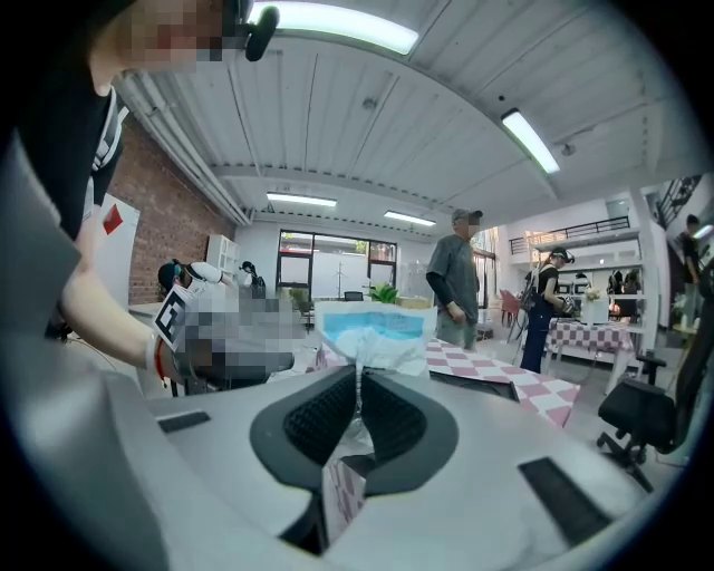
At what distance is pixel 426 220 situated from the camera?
10.713 feet

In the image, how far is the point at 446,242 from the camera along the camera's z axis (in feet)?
3.789

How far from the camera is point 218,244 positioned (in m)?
2.585

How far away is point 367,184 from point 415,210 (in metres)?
1.319

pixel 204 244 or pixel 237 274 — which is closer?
pixel 204 244

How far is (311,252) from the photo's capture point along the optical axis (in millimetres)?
4412

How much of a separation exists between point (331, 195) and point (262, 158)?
1.475m

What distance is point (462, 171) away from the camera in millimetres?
2069

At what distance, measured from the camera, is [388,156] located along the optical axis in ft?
6.723

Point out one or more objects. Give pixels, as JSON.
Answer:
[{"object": "white-and-blue packet", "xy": [374, 332]}]

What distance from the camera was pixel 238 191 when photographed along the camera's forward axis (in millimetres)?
2820

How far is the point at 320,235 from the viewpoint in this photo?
4429mm

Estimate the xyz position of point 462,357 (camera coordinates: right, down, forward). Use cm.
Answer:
(41.8, 30.2, 56.7)

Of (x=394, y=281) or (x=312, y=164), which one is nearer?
(x=312, y=164)

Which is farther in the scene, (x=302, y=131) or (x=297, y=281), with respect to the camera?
(x=297, y=281)

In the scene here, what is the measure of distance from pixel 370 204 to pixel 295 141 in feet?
6.626

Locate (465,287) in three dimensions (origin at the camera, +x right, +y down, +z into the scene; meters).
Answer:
(0.780, 0.043, 1.079)

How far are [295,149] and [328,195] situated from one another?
1285 millimetres
